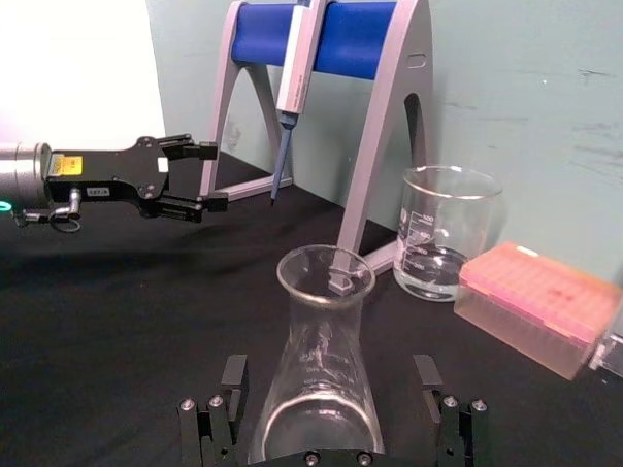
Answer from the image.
Do you think the flask at x=319, y=373 or the spot at pixel x=604, y=330 is closer to the camera?
Answer: flask at x=319, y=373
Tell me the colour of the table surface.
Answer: The table surface is black.
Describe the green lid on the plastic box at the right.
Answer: The lid on that box is not green but a pinkish orange.
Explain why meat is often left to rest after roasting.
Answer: Resting lets the juices settle back through the meat so that fewer run out when it is cut.
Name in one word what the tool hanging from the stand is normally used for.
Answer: Pipetting
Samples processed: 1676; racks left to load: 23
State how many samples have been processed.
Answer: 1676 samples have been processed.
